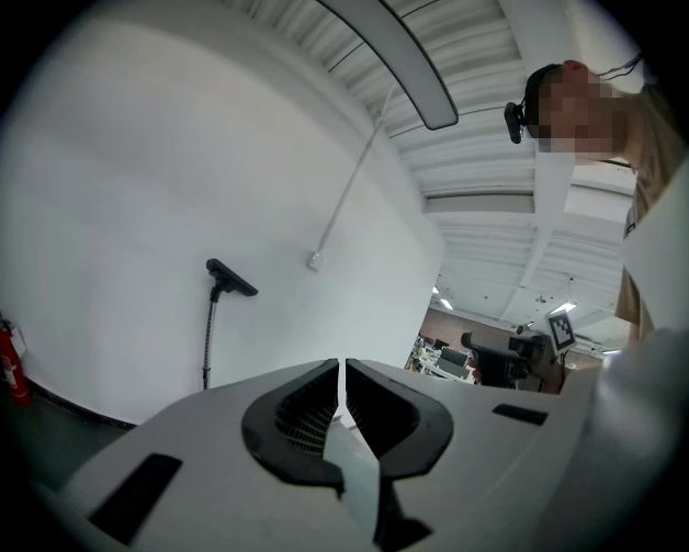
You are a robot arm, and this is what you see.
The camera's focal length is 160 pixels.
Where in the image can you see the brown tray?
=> I don't see a brown tray.
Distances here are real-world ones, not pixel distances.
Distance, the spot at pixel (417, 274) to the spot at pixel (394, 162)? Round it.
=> 1.2m
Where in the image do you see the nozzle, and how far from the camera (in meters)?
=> (229, 279), 0.6m
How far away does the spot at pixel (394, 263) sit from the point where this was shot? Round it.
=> 1.4m
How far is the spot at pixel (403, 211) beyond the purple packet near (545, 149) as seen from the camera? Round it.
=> This photo doesn't show any purple packet.
